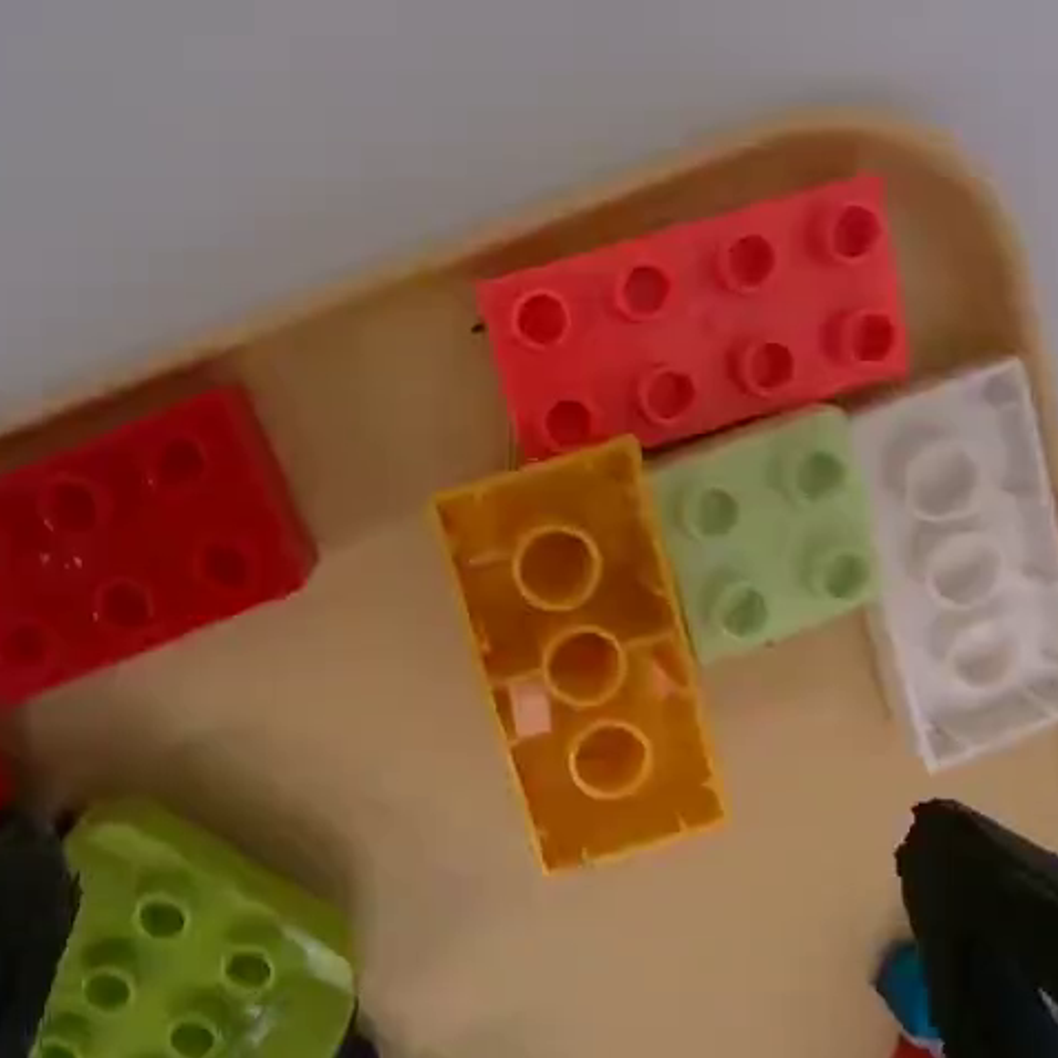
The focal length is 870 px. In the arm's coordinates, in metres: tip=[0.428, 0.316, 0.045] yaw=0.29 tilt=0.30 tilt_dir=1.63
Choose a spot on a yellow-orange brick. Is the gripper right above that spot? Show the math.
Yellow-orange brick: at (583, 667)
Where the gripper would land: (464, 676)
Gap right in the picture ~ 0.017 m
Gap up in the picture ~ 0.008 m
Picture right, in the arm's axes = (cos(yaw), sin(yaw)) = (cos(0.29), sin(0.29)) = (0.958, 0.286)
Picture up, in the arm's axes = (-sin(yaw), cos(yaw)) = (-0.286, 0.958)
Move = gap right * picture right + gap up * picture up = 0.017 * (0.958, 0.286) + 0.008 * (-0.286, 0.958) = (0.014, 0.013) m
Goal = tip + move = (0.428, 0.316) + (0.014, 0.013) = (0.442, 0.329) m
Distance to move = sqrt(0.014**2 + 0.013**2) = 0.019 m
Lined up (within 0.02 m)? 0.019 < 0.02, so yes
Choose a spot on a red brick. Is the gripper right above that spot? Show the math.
Red brick: at (711, 310)
Where the gripper would land: (464, 676)
Gap right in the picture ~ 0.039 m
Gap up in the picture ~ 0.063 m
Picture right, in the arm's axes = (cos(yaw), sin(yaw)) = (cos(0.29), sin(0.29)) = (0.958, 0.286)
Picture up, in the arm's axes = (-sin(yaw), cos(yaw)) = (-0.286, 0.958)
Move = gap right * picture right + gap up * picture up = 0.039 * (0.958, 0.286) + 0.063 * (-0.286, 0.958) = (0.019, 0.072) m
Goal = tip + move = (0.428, 0.316) + (0.019, 0.072) = (0.447, 0.388) m
Distance to move = sqrt(0.019**2 + 0.072**2) = 0.074 m
Lined up (within 0.02 m)? 0.074 >= 0.02, so no
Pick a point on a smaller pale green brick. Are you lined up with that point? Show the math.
Smaller pale green brick: at (766, 534)
Where the gripper would land: (464, 676)
Gap right in the picture ~ 0.047 m
Gap up in the picture ~ 0.029 m
Picture right, in the arm's axes = (cos(yaw), sin(yaw)) = (cos(0.29), sin(0.29)) = (0.958, 0.286)
Picture up, in the arm's axes = (-sin(yaw), cos(yaw)) = (-0.286, 0.958)
Move = gap right * picture right + gap up * picture up = 0.047 * (0.958, 0.286) + 0.029 * (-0.286, 0.958) = (0.037, 0.041) m
Goal = tip + move = (0.428, 0.316) + (0.037, 0.041) = (0.465, 0.357) m
Distance to move = sqrt(0.037**2 + 0.041**2) = 0.055 m
Lined up (within 0.02 m)? 0.055 >= 0.02, so no
